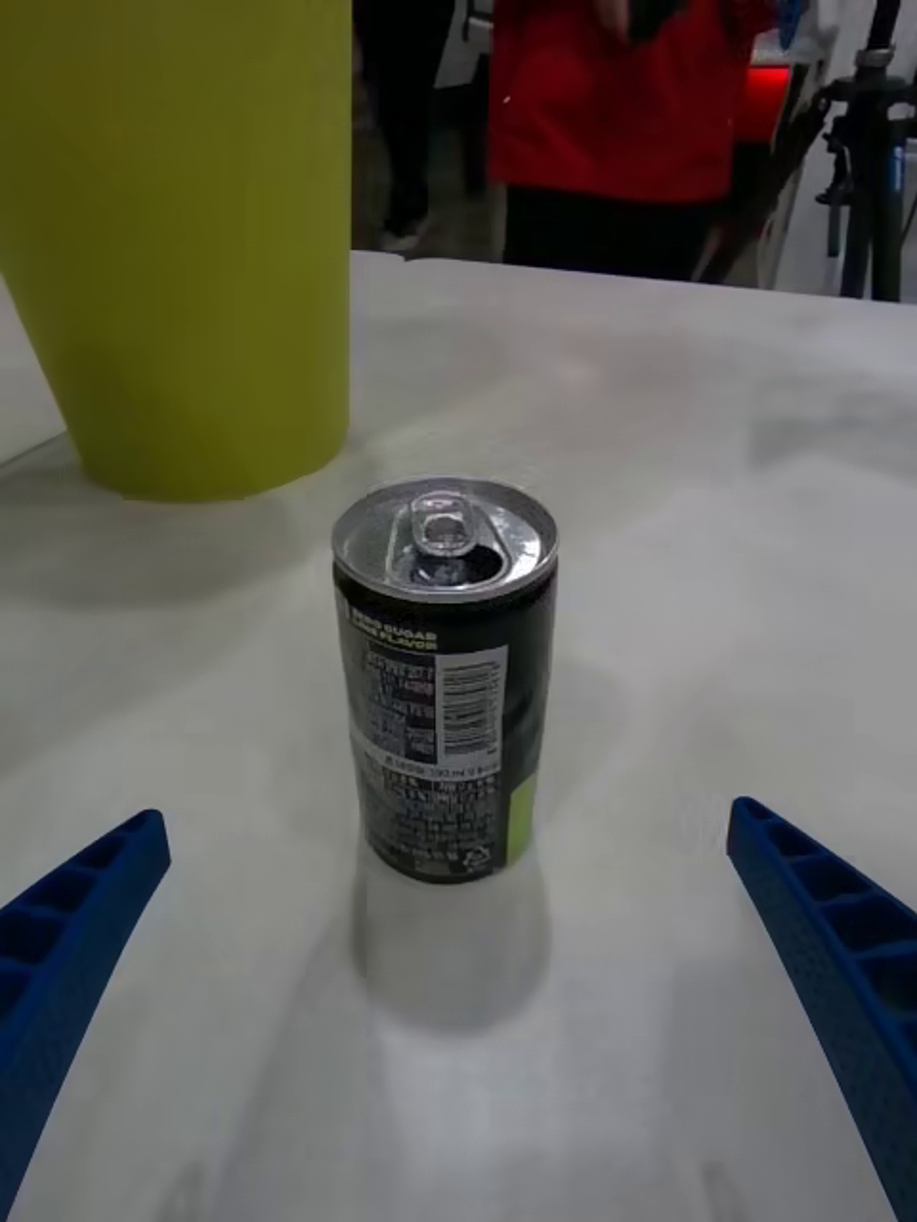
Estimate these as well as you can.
Could you tell me whether the can at x=447, y=621 would fit into a gap 1 inch wide? Return a boolean.
Answer: False
Guess the length of the can at x=447, y=621. Measure in inches.
Answer: Approximately 4.4 inches
